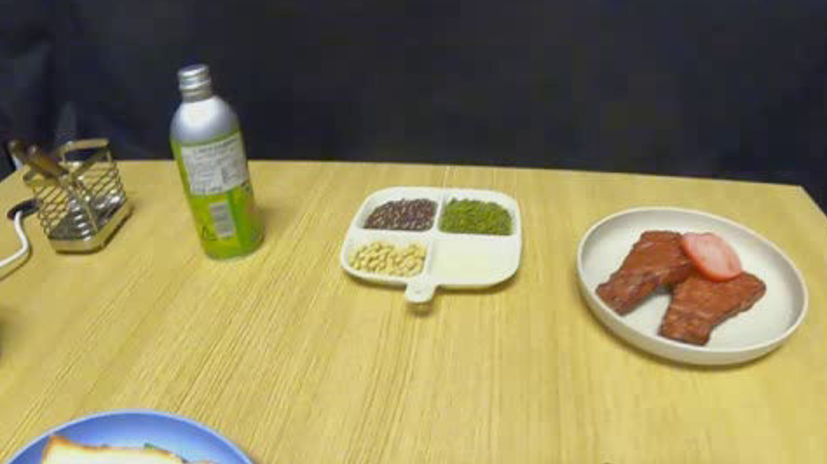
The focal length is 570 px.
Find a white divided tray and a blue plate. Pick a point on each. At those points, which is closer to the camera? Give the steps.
White divided tray: pixel (468, 259), depth ≈ 49.1 cm
Blue plate: pixel (126, 429), depth ≈ 30.7 cm
Depths: 30.7 < 49.1
Answer: blue plate
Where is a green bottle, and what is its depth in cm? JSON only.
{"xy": [203, 128], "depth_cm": 44.0}
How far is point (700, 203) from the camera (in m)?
0.602
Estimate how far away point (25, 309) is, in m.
0.434
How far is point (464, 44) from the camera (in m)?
0.653
